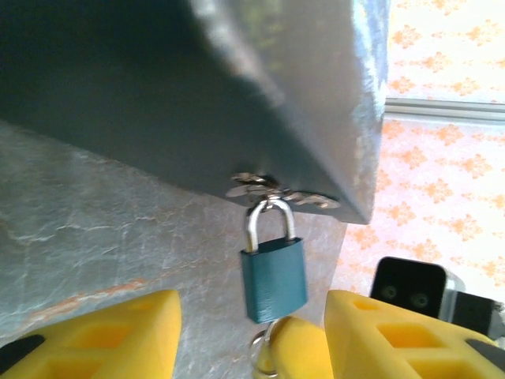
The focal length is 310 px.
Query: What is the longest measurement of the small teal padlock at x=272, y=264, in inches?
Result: 1.6 inches
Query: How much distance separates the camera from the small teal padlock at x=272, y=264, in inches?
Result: 4.1 inches
